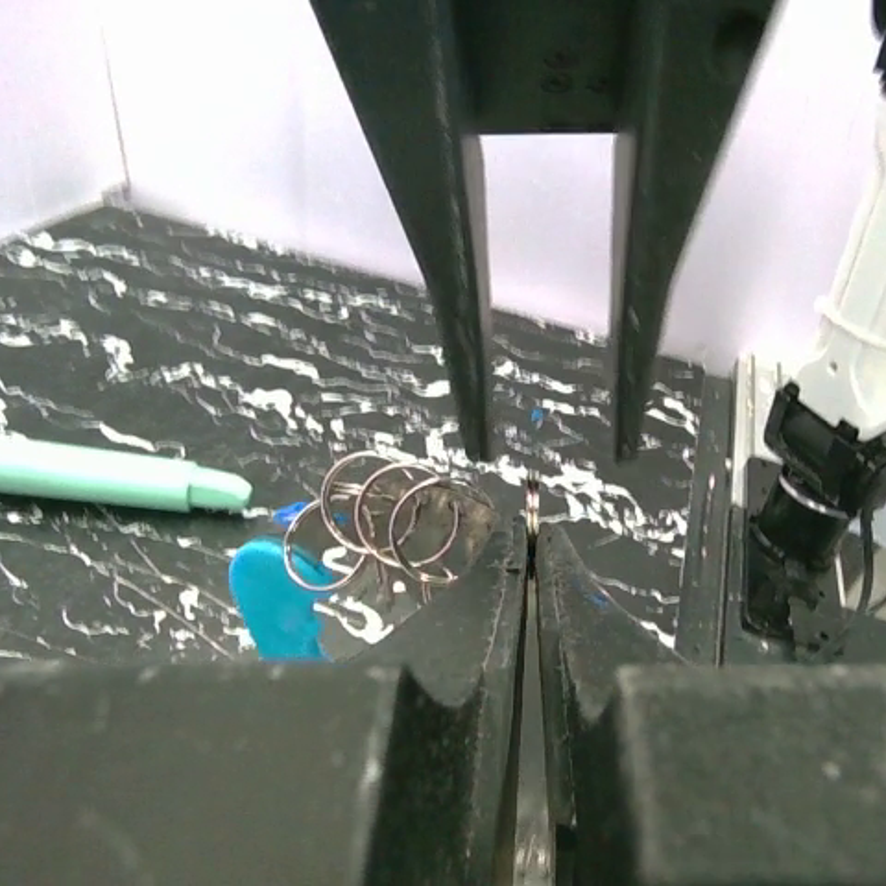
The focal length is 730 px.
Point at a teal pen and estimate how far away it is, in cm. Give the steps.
Pixel: (10, 466)
Opposite edges: (103, 502), (109, 451)
Size in pixels = √((109 − 103)² + (502 − 451)²) = 51 px
Actual size ≈ 3.3 cm
Depth = focal length × actual size ÷ size in pixels = 730 × 3.3 ÷ 51 = 47.2 cm
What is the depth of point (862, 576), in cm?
54.5
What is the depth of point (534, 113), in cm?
16.0
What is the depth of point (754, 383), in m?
0.76
